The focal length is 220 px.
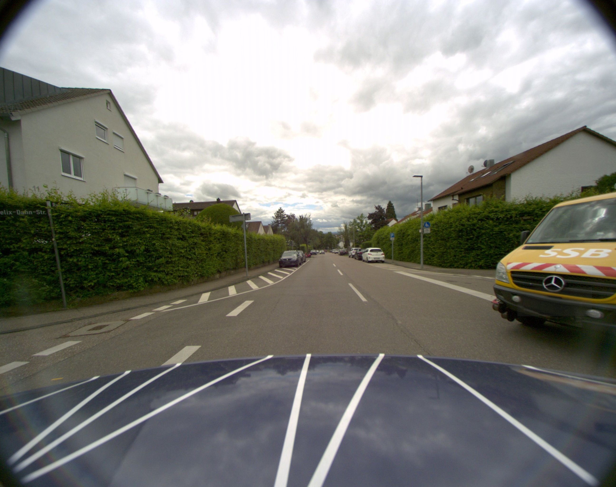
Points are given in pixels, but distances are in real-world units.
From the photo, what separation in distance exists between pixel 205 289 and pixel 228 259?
3.55 meters

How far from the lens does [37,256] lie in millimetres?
6138

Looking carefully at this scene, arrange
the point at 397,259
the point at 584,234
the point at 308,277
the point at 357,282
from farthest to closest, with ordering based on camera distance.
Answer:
the point at 397,259 → the point at 308,277 → the point at 357,282 → the point at 584,234

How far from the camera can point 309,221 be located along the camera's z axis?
48066 millimetres

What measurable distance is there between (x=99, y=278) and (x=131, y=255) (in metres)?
0.99

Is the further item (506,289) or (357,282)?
(357,282)

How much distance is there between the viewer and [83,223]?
604cm

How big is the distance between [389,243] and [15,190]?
27377 millimetres

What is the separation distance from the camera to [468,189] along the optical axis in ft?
73.7

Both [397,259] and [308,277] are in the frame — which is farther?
[397,259]

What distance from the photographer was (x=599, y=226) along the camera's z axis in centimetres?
410

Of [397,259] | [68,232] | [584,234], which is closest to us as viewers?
[584,234]

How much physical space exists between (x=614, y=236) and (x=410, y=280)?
668cm

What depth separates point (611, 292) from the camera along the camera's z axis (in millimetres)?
2587

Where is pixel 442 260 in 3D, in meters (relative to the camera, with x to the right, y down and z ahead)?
(8.93, 0.97, 14.45)

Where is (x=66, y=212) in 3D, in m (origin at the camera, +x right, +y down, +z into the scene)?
(-6.69, -0.92, 5.97)

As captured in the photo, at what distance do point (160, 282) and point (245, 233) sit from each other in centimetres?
811

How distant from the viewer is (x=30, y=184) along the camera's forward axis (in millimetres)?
9970

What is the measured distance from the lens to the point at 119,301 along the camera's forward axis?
6.75 m

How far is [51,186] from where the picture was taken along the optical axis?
10.9 meters

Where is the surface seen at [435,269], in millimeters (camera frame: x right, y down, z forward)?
(8794, 1629, 15031)

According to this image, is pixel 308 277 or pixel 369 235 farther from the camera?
pixel 369 235

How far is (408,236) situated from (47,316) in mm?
22112
